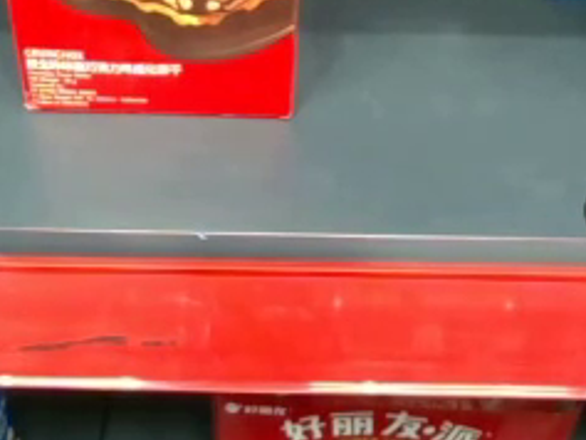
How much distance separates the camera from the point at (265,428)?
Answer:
62.5 centimetres
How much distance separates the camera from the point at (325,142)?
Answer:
29.8 centimetres
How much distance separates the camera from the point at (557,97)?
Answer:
32.8 centimetres
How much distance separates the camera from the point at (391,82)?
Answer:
33.4 centimetres
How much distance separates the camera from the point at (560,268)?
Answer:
26.2 centimetres
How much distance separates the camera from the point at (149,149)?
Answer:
29.2 centimetres
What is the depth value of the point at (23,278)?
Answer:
25.5 centimetres
